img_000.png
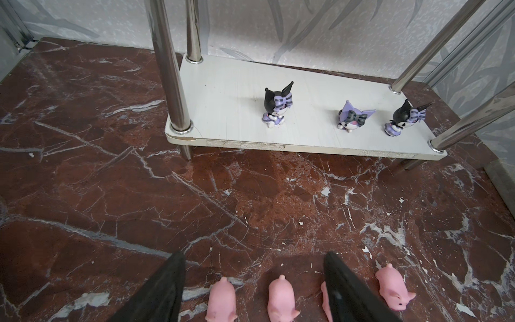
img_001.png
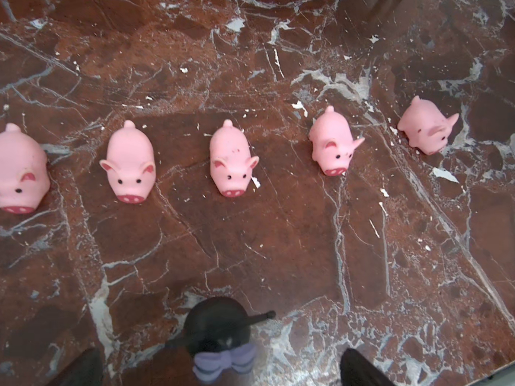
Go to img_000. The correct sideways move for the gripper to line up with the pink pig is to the right.
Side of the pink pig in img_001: left.
